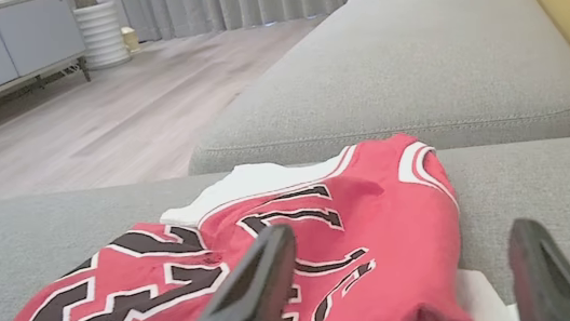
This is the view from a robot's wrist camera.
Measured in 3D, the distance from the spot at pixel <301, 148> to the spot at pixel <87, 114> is 2.11 m.
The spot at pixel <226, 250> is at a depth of 0.27 m.
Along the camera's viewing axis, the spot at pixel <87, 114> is 2.58 m out.
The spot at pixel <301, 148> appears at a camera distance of 0.67 m.
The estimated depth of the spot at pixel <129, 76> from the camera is 3.23 m.
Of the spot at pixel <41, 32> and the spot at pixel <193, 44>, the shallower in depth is the spot at pixel <41, 32>.
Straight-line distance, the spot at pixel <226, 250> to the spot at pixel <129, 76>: 3.11 m.
